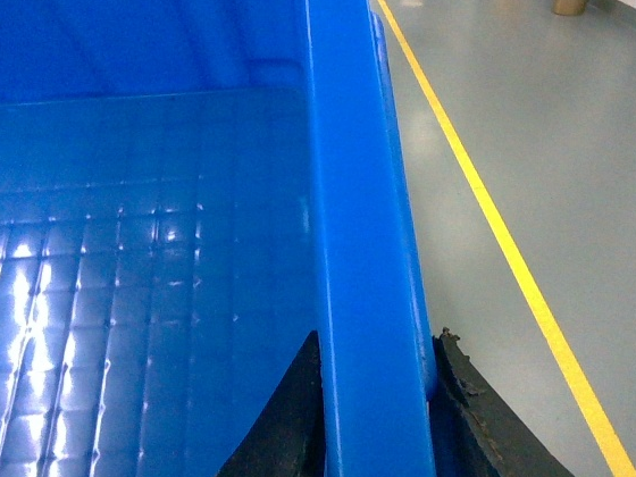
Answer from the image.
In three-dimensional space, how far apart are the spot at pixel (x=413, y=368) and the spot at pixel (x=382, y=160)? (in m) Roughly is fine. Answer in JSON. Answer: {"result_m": 0.04}
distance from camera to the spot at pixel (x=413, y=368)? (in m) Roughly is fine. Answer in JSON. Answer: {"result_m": 0.07}
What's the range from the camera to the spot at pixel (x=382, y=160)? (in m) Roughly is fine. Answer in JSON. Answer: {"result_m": 0.08}
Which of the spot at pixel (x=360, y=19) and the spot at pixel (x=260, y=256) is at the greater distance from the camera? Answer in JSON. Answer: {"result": "spot at pixel (x=260, y=256)"}
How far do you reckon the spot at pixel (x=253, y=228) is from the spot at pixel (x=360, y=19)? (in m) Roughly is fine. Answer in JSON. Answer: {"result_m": 0.17}
